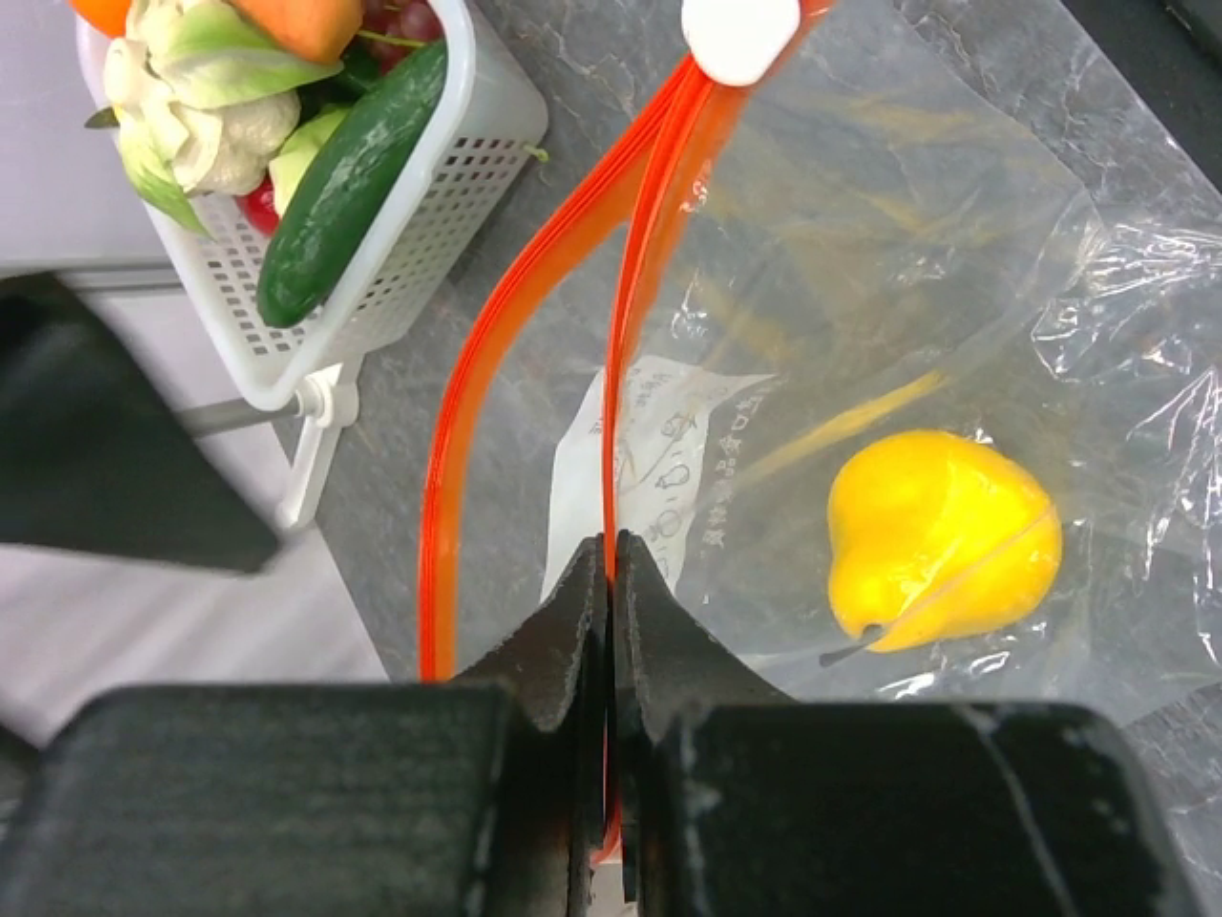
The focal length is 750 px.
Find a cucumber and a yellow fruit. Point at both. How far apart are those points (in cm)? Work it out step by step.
Cucumber: pixel (354, 182), depth ≈ 35.3 cm
Yellow fruit: pixel (936, 539), depth ≈ 23.3 cm
Difference in the image plane ≈ 27.4 cm
Depth difference = 35.3 − 23.3 = 12.0 cm
Total distance = √(difference in the image plane² + depth difference²) = √(27.4² + 12.0²) = 29.9 cm
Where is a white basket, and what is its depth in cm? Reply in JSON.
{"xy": [428, 191], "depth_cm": 36.7}
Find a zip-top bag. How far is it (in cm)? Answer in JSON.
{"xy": [917, 287], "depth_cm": 30.1}
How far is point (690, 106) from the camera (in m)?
0.11
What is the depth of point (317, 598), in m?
0.73
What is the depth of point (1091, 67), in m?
0.25
